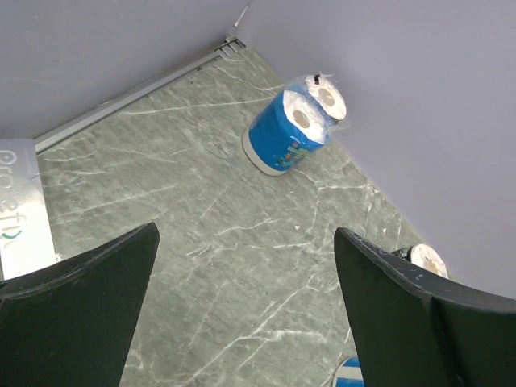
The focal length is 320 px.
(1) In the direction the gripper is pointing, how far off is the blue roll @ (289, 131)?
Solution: 0.302 m
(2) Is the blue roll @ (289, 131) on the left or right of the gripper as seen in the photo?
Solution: Right
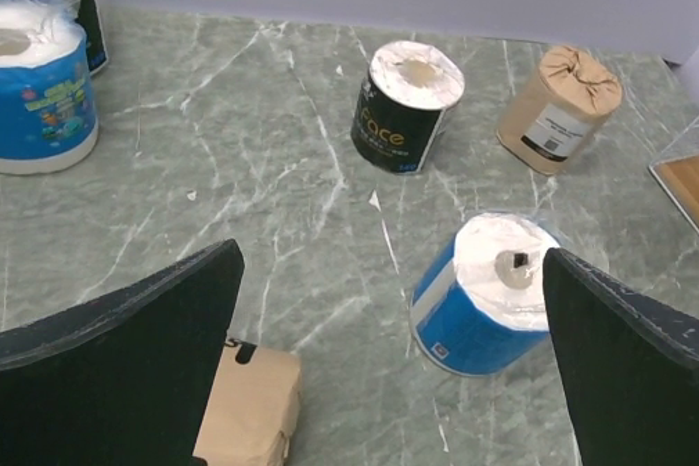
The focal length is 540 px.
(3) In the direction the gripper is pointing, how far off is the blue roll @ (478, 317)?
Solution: 0.104 m
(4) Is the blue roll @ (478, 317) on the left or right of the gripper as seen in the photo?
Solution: Right
